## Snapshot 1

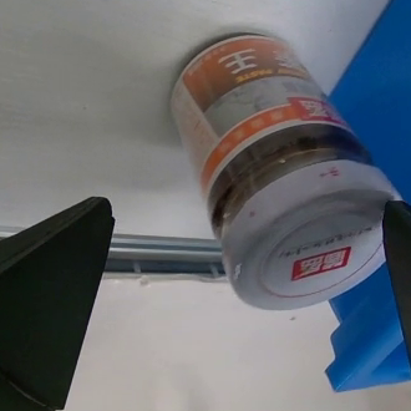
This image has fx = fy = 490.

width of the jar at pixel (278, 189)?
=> roughly 5.6 cm
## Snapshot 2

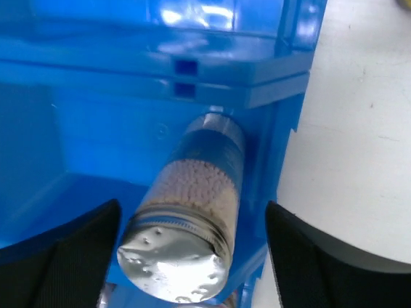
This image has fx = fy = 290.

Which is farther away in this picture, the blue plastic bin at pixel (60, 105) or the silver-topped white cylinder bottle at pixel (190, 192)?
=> The blue plastic bin is more distant.
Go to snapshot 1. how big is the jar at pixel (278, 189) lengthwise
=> 10.7 cm end to end.
